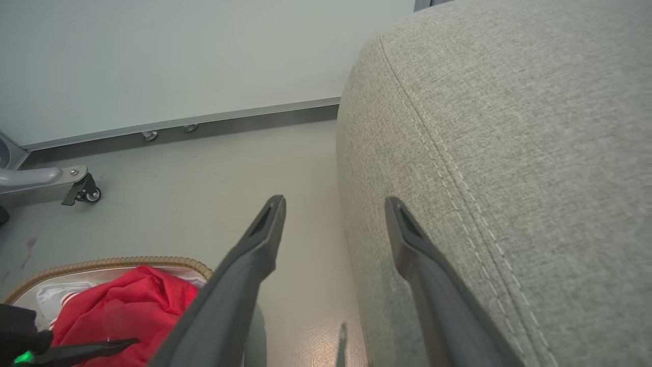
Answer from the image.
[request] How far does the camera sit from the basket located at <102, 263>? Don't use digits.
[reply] Thirty centimetres
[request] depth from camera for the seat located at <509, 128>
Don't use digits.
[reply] Twelve centimetres
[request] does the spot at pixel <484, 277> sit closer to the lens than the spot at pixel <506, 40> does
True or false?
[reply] True
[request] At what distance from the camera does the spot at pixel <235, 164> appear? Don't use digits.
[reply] Fifty-nine centimetres
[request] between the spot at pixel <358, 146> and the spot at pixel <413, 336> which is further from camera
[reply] The spot at pixel <358, 146>
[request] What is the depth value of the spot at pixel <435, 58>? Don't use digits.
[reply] Seventeen centimetres
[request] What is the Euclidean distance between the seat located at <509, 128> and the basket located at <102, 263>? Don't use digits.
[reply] Forty-three centimetres
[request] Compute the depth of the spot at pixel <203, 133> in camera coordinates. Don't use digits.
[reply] Sixty-six centimetres
